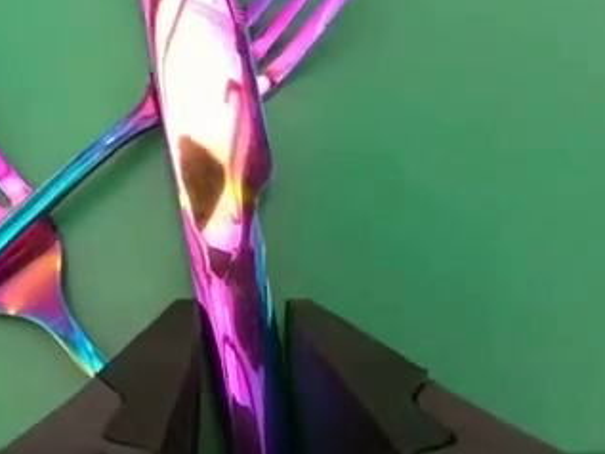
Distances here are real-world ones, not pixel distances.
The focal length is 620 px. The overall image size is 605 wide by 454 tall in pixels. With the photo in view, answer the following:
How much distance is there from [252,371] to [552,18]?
9.4cm

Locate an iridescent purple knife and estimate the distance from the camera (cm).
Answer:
[201, 123], 10.0 cm

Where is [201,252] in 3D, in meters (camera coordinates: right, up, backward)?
(-0.016, -0.004, -0.094)

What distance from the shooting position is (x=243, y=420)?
8.8 centimetres

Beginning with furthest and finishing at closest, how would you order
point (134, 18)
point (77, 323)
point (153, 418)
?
1. point (134, 18)
2. point (77, 323)
3. point (153, 418)

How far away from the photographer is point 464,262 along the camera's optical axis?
0.364ft

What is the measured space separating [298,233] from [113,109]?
4.1 cm

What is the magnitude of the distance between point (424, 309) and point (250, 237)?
32mm

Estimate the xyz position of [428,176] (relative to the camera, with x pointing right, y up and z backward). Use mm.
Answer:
(22, 9, -116)

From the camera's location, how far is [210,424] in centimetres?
9.3

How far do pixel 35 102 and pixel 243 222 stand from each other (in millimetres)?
48

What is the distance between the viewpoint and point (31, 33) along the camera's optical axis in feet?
0.376

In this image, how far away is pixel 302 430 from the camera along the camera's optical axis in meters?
0.095

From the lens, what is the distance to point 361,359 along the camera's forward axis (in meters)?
0.083

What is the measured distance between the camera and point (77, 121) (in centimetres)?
10.9

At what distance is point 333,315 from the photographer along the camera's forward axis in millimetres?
99

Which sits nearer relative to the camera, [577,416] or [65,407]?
[65,407]
